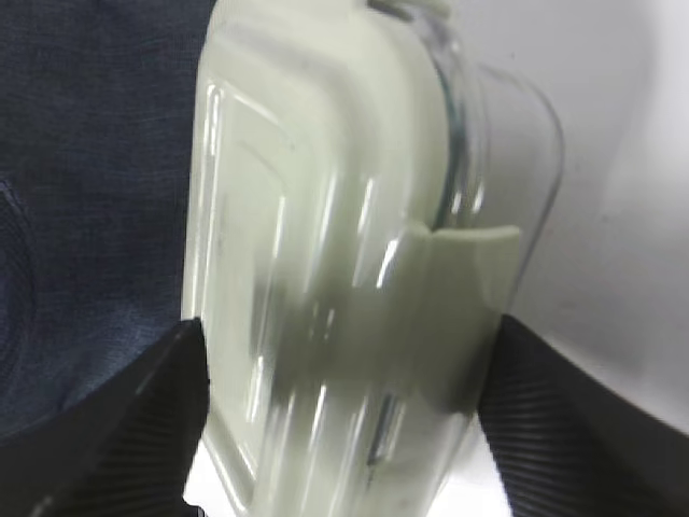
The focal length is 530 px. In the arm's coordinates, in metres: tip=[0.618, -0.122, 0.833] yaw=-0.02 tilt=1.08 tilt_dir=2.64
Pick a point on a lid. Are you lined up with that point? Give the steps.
Lid: at (324, 270)
Where the gripper would land if lowered straight down: (341, 349)
Gap right in the image ≈ 0.012 m (measured parallel to the ground, though from here the point appears left of the landing spot)
Gap up in the image ≈ 0.019 m
Image right, in the arm's axes = (cos(yaw), sin(yaw)) = (cos(-0.02), sin(-0.02)) = (1.000, -0.020)
Image up, in the arm's axes = (-sin(yaw), cos(yaw)) = (0.020, 1.000)
Move = gap right × image right + gap up × image up = 0.012 × (1.000, -0.020) + 0.019 × (0.020, 1.000) = (0.012, 0.019) m
New position = tip + move = (0.618, -0.122) + (0.012, 0.019) = (0.630, -0.103) m
Distance to move = √(0.012² + 0.019²) = 0.022 m
Lined up (within 0.02 m)? 0.022 ≥ 0.02, so no
